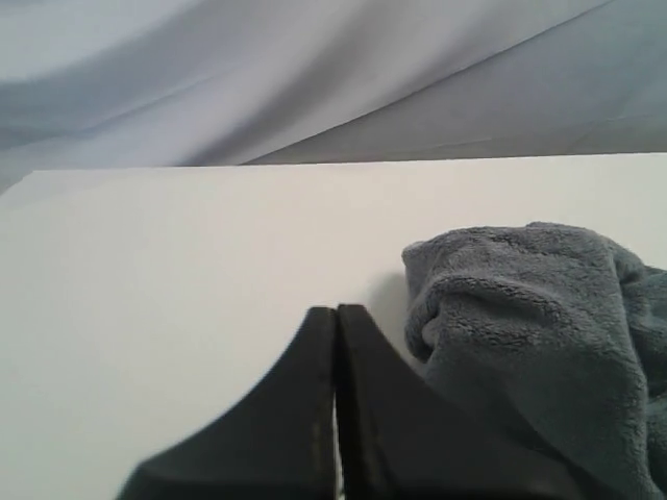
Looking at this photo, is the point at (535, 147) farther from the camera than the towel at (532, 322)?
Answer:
yes
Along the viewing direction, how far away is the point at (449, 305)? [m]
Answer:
I'd estimate 0.295 m.
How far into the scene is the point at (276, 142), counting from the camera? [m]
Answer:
Roughly 1.210 m.
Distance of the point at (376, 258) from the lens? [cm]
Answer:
49.9 cm.
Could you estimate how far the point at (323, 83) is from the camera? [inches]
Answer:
That's 44.3 in.
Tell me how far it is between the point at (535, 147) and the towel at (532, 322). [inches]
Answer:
About 38.6 in, straight-line.
